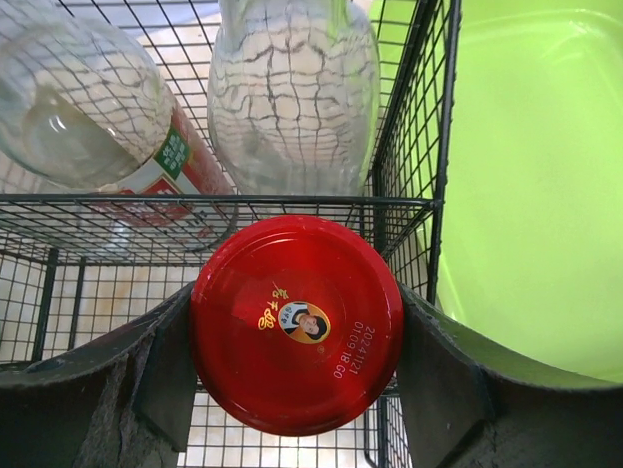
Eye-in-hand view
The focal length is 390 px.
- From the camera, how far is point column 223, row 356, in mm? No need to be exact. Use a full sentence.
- In this image, the depth of point column 223, row 356 is roughly 113 mm.
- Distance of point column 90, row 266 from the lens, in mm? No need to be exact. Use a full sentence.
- The camera's distance to point column 90, row 266 comes out to 326 mm.
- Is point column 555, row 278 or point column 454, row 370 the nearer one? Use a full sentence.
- For point column 555, row 278 versus point column 454, row 370, closer to the camera is point column 454, row 370.
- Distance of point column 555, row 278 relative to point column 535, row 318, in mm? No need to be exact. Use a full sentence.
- A string stretched from point column 535, row 318 to point column 555, row 278 would measure 39 mm.
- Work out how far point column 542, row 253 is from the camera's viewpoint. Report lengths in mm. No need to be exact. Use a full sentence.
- In this image, the depth of point column 542, row 253 is roughly 329 mm.
